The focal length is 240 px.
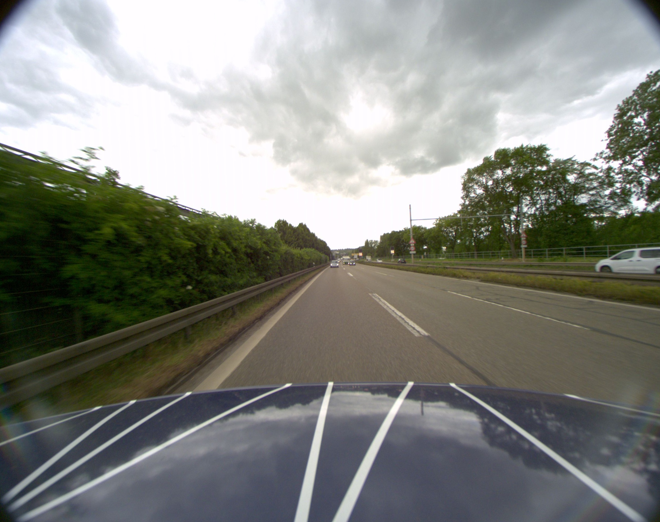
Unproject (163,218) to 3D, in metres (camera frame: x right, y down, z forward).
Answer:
(-3.35, -0.84, 4.80)

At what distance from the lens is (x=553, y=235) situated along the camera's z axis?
3232 centimetres

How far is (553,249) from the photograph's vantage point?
32.6 m

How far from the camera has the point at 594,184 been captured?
2761 centimetres

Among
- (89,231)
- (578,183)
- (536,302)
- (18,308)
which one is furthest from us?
(578,183)

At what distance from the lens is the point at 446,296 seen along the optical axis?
30.8ft

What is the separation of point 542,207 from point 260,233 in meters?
41.1

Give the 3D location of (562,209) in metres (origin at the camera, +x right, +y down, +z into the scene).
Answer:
(35.47, -7.80, 36.09)

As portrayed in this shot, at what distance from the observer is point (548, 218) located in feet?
114

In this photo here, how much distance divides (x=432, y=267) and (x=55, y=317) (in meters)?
23.4

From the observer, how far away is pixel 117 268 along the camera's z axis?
3597mm

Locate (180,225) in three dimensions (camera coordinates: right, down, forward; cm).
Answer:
(-354, -83, 564)

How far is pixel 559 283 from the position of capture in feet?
30.6

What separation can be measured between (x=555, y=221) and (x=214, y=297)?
137 feet

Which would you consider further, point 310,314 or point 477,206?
point 477,206

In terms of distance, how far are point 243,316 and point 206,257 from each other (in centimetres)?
189

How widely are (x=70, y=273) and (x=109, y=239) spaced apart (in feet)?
2.17

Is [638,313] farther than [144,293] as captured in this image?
Yes

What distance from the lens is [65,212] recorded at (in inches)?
124

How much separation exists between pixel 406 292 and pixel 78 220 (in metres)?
10.4

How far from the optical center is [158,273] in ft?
14.5

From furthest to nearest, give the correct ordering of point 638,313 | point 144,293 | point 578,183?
1. point 578,183
2. point 638,313
3. point 144,293

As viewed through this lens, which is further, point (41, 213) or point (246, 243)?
point (246, 243)
